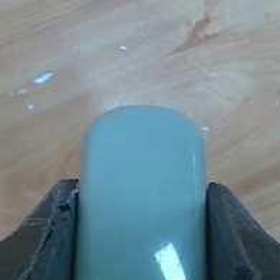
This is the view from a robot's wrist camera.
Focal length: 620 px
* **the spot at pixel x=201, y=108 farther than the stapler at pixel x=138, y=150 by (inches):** 6
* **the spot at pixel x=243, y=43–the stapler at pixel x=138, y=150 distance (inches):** 7
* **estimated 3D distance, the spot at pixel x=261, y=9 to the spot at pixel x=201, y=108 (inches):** 2
